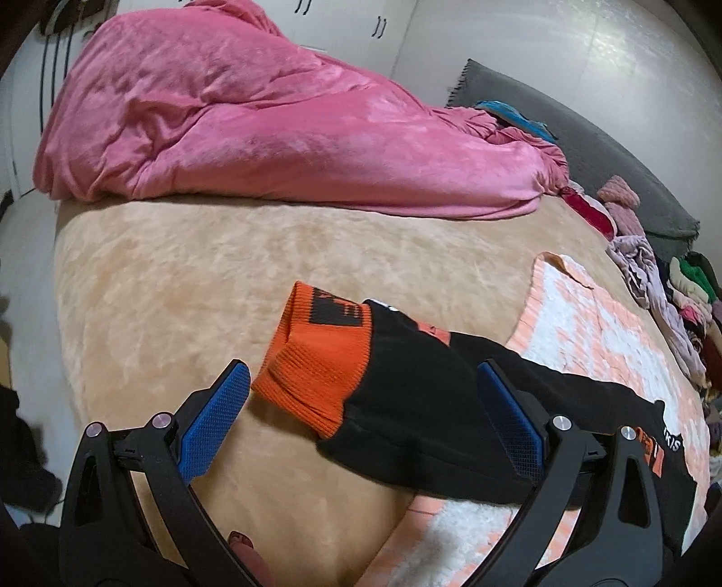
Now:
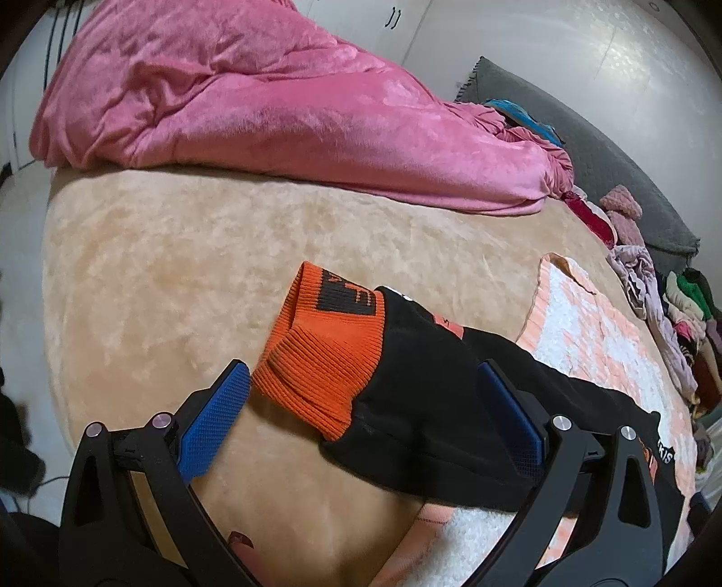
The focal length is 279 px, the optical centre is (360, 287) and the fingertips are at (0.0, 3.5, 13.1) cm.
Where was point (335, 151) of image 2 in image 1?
[325, 172]
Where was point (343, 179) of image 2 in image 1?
[335, 198]
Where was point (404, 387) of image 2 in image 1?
[391, 389]
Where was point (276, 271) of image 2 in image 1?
[275, 291]
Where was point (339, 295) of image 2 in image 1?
[329, 310]
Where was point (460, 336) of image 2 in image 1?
[447, 341]
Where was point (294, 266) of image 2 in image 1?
[290, 285]
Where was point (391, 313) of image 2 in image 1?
[378, 323]
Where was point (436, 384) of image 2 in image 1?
[422, 387]
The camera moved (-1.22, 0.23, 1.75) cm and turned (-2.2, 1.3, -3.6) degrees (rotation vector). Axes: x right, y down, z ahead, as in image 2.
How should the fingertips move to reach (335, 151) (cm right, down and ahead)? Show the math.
Match in image 1: (325, 172)
Lens distortion: small
Without the rotation = (325, 172) rotated by (2.2, -1.3, 3.6) degrees = (326, 157)
Disparity in x = 326 - 335 = -9 px, too small to triangulate
Estimated depth: about 28.7 cm
Right of the camera: about -2.8 cm
Down from the camera: about -15.3 cm
Offset = (right, down, depth) - fingertips = (-2.8, -15.3, 28.7) - (0.0, 3.5, 13.1) = (-2.8, -18.8, 15.6) cm
Between the fingers? no
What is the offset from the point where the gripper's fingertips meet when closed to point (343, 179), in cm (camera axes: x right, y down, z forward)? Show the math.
Match in image 1: (335, 198)
Lens distortion: small
Without the rotation = (335, 198) rotated by (2.2, -1.3, 3.6) degrees = (334, 184)
Disparity in x = 334 - 343 = -9 px, too small to triangulate
Estimated depth: about 31.9 cm
Right of the camera: about -2.1 cm
Down from the camera: about -13.1 cm
Offset = (right, down, depth) - fingertips = (-2.1, -13.1, 31.9) - (0.0, 3.5, 13.1) = (-2.1, -16.6, 18.8) cm
Between the fingers? no
